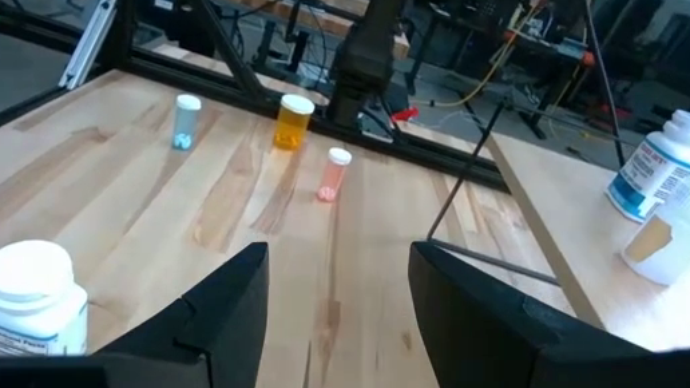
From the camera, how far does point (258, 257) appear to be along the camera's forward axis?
9.3 cm

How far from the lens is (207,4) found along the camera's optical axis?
2.028 ft

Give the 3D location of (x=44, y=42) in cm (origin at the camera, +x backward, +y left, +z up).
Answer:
(-63.9, 46.7, 23.6)

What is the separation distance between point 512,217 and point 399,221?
0.21m

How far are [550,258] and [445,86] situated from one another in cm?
427.7

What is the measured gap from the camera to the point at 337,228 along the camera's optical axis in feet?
1.60

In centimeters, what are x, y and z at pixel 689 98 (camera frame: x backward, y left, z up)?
(-383.6, -283.5, 78.9)

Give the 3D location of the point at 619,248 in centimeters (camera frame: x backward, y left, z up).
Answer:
(-30.8, -18.4, -3.6)

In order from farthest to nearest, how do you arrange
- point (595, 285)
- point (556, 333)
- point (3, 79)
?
point (3, 79)
point (595, 285)
point (556, 333)

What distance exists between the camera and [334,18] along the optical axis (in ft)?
5.70

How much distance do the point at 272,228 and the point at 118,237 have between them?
5.80 inches

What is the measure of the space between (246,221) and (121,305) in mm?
158

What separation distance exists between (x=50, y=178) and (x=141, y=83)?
0.948 ft

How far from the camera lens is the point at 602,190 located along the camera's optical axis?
1.315 ft

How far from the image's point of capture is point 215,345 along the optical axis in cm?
5.9

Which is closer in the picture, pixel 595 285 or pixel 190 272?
pixel 595 285

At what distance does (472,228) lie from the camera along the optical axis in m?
0.59

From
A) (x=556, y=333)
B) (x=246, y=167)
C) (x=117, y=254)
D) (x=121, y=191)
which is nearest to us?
(x=556, y=333)

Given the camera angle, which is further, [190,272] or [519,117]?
[519,117]

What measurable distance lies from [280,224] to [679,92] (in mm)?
4512

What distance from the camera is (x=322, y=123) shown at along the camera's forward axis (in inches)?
26.82

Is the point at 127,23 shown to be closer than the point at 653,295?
No

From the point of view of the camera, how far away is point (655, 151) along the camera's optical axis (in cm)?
34.7
